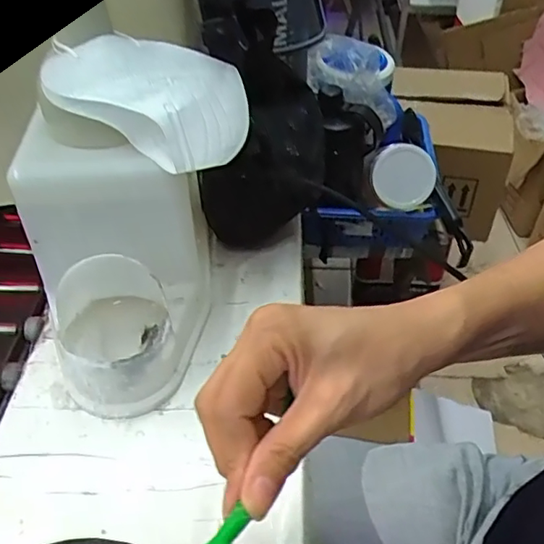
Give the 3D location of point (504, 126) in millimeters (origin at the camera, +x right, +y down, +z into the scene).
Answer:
(499, -311, 1220)

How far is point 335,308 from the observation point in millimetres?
273

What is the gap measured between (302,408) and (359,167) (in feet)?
2.135

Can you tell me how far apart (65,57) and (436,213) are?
61.2 cm

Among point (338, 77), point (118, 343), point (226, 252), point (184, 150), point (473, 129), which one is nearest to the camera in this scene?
point (184, 150)

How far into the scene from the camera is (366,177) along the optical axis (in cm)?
87.6

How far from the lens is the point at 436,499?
454 millimetres

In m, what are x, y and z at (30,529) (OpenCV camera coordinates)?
(-0.160, 0.170, 0.376)

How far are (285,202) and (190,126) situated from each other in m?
0.153

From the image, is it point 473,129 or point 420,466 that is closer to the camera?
point 420,466

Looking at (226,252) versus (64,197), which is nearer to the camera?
(64,197)

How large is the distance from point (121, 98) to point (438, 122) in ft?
3.237

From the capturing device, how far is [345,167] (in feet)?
2.716

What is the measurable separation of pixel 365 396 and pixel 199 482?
203 mm

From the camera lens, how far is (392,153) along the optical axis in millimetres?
830

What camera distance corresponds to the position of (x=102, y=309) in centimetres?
47.2

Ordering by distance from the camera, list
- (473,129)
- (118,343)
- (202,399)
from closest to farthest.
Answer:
(202,399) → (118,343) → (473,129)

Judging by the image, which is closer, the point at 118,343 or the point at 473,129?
the point at 118,343

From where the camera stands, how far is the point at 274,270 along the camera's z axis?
565 millimetres

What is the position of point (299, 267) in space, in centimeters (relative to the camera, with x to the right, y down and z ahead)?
(2.7, -0.5, 56.8)

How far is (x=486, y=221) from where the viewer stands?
48.79 inches

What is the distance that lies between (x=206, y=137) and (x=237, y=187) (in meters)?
0.096

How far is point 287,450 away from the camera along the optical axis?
0.785 feet
